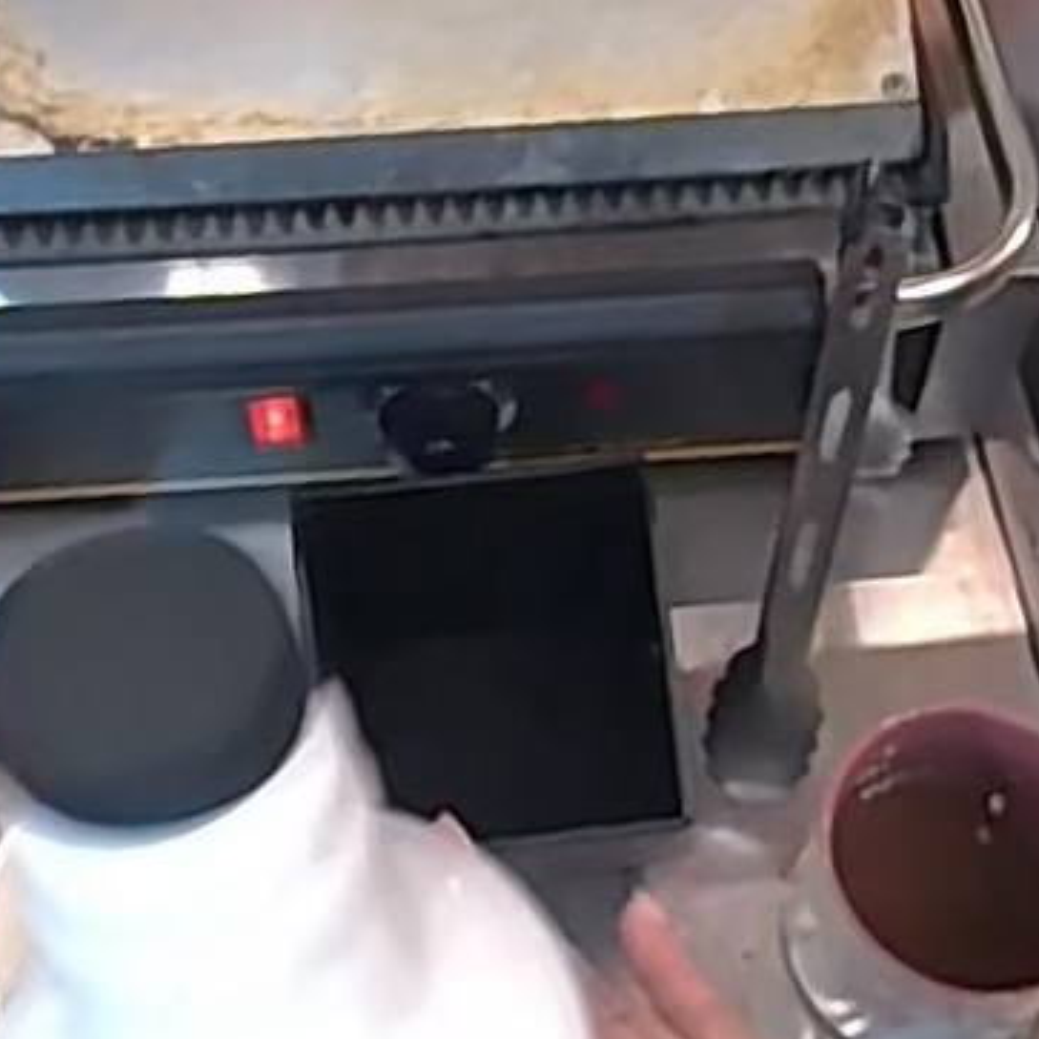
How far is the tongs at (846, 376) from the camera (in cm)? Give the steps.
Endpoints: (871, 169), (746, 800)
Physical span ≈ 19.9 cm
Span in the image = √((871 - 746)² + (800 - 169)²) = 643 px
Focal length ≈ 1770 px
Depth = focal length × physical span / span in the image = 1770 × 19.9 / 643 = 54.8 cm
